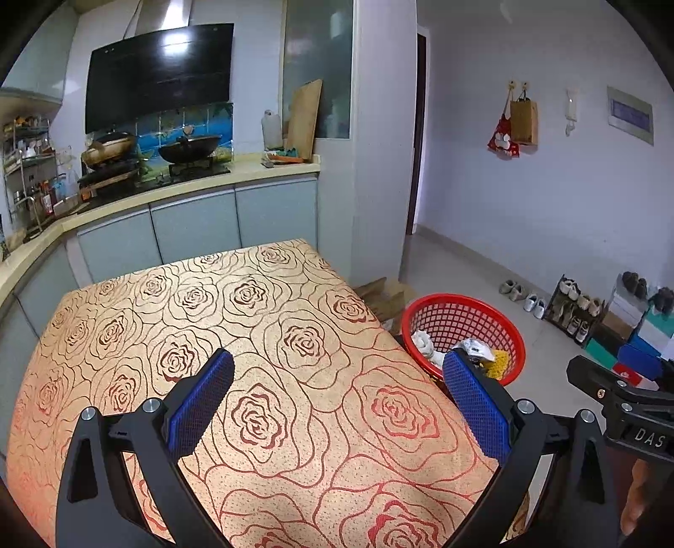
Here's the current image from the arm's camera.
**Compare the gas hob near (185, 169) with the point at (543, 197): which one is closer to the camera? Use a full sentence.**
In this photo, of the gas hob near (185, 169) and the point at (543, 197), the one closer to the camera is the gas hob near (185, 169).

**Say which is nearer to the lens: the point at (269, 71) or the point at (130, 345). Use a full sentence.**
Of the point at (269, 71) and the point at (130, 345), the lower depth value goes to the point at (130, 345).

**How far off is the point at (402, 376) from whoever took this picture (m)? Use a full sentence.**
From the viewpoint of this photo, the point at (402, 376) is 0.283 m away.

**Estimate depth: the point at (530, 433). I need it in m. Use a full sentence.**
The point at (530, 433) sits 0.049 m from the camera.

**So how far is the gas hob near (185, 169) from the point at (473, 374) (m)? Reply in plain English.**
Straight-line distance, the gas hob near (185, 169) to the point at (473, 374): 1.340 m.

